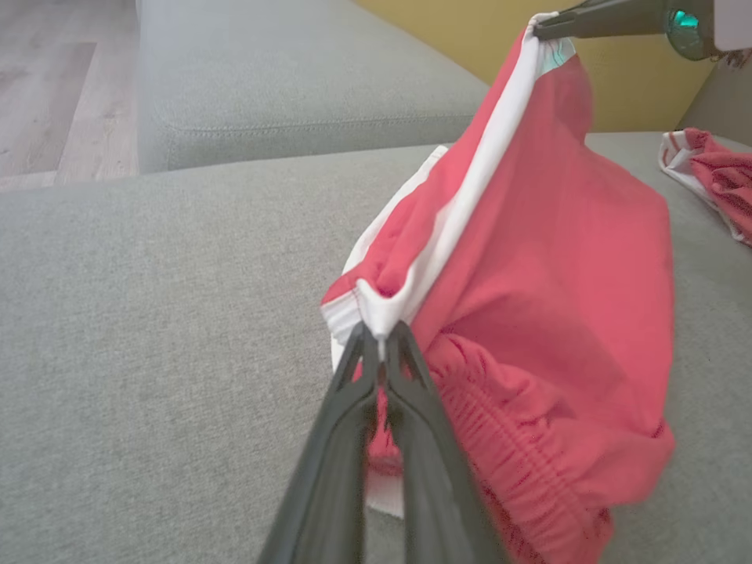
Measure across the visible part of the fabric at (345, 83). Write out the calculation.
Actual span ≈ 53.5 cm
Opposite edges: (139, 86), (482, 82)
Span in pixels = √((482 - 139)² + (86 - 82)²) = 343 px
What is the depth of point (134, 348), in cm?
17.8
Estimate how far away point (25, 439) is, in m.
0.15
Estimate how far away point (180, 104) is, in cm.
46.4
